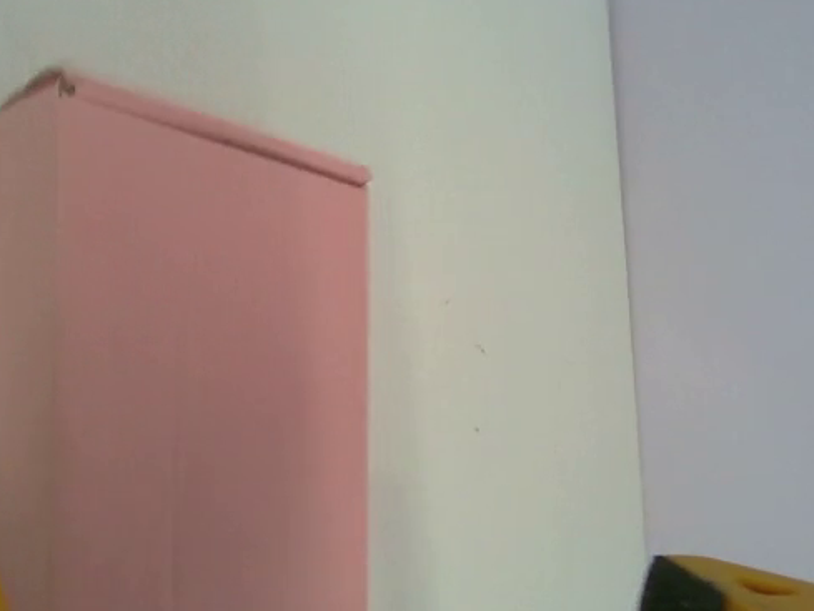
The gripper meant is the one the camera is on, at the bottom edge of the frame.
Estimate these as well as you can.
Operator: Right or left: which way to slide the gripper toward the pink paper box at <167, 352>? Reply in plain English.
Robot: Horizontally, the pink paper box at <167, 352> is offset from the gripper to the left.
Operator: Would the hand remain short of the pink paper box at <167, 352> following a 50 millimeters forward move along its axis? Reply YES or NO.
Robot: YES
